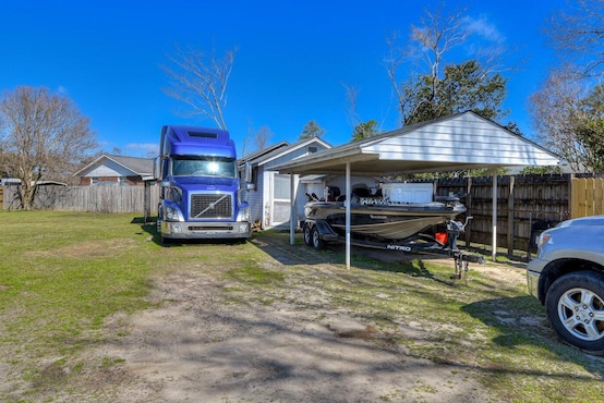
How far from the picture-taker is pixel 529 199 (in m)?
9.07

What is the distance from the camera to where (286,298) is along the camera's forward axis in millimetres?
5756

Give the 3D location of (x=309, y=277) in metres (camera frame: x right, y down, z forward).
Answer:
(0.13, 1.40, 7.28)

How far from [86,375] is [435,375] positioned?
9.46 ft

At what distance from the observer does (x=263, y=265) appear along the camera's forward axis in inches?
335

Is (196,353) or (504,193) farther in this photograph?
(504,193)

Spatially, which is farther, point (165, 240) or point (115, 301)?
point (165, 240)

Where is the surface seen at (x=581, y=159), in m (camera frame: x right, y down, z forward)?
(12.70, -1.91, 17.70)

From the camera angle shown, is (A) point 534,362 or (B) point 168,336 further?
(B) point 168,336

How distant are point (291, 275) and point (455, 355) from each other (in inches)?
163

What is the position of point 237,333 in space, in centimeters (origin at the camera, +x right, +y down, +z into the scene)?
(-70, 144, 429)

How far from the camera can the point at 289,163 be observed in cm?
1068

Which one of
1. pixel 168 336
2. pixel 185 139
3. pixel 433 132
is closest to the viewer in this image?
pixel 168 336

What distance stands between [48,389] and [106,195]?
2622cm

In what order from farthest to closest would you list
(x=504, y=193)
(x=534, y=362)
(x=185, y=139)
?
(x=185, y=139) → (x=504, y=193) → (x=534, y=362)

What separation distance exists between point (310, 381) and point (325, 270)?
15.5 feet

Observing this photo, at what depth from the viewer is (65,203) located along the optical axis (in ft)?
92.9

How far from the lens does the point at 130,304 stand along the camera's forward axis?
5.44 m

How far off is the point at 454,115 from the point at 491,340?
15.1ft

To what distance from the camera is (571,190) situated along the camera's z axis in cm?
803

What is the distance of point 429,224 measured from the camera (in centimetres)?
750

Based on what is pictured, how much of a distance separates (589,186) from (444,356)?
6286 mm

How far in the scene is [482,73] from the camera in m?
20.2
